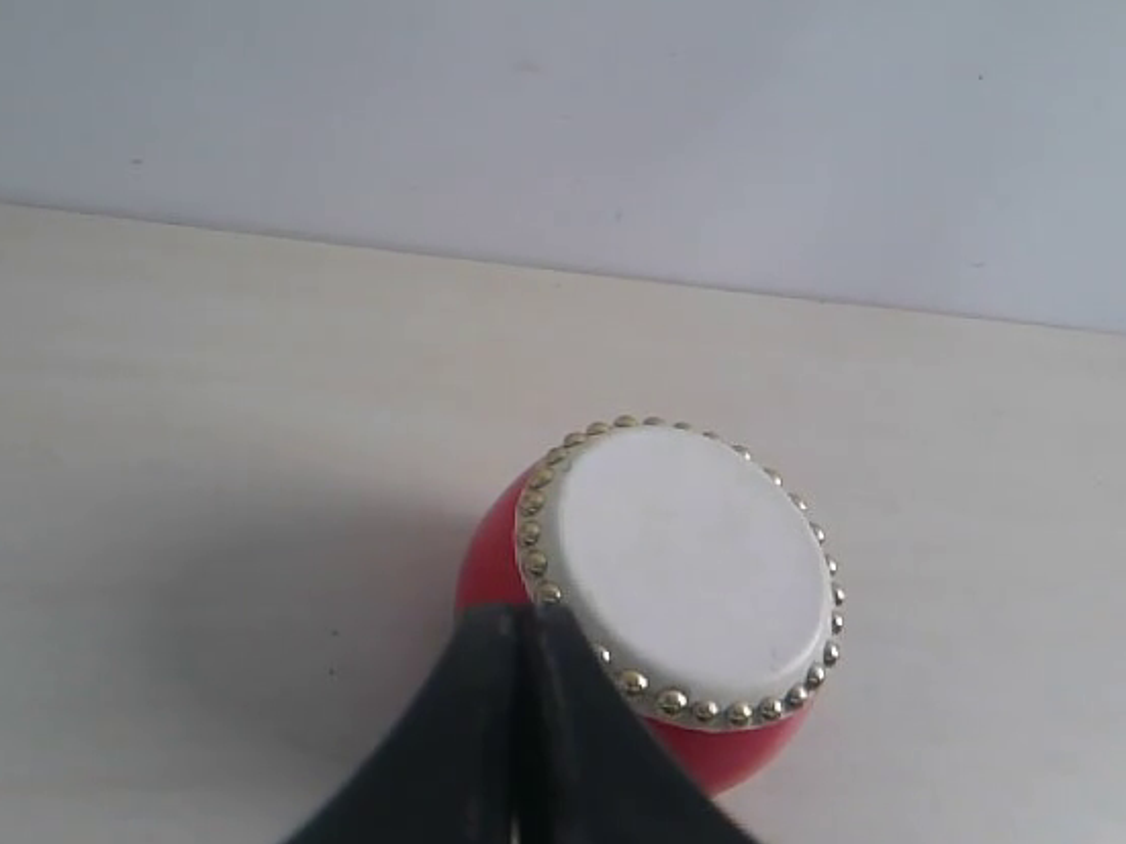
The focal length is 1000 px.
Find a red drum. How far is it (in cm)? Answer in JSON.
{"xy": [691, 567], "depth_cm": 35.2}
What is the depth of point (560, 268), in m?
0.607
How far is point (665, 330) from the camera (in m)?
0.600
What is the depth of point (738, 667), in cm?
33.2
